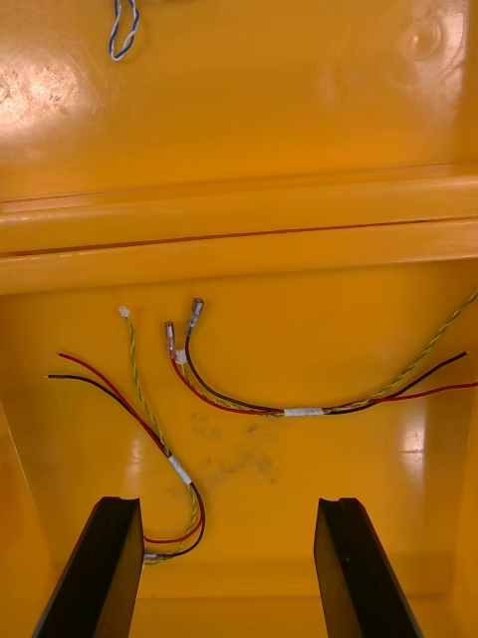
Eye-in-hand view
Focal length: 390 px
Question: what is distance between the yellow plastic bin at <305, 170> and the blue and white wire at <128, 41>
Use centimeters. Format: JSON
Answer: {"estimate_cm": 10.4}

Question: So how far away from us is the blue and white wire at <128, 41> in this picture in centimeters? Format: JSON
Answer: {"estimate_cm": 18.4}

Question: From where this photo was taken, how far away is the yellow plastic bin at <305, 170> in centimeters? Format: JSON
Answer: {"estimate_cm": 20.0}

